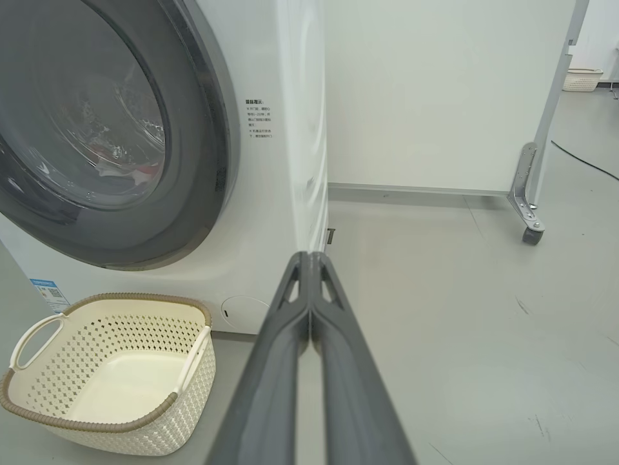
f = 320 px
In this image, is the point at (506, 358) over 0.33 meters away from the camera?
Yes.
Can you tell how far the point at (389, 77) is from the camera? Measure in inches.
Roughly 34.0 inches.
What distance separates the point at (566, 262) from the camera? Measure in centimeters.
Roughly 82.4 centimeters.
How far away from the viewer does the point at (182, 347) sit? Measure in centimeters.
Roughly 58.7 centimeters.
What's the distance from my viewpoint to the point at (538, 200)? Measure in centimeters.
Roughly 110.0 centimeters.
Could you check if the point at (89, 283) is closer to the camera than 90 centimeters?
Yes.
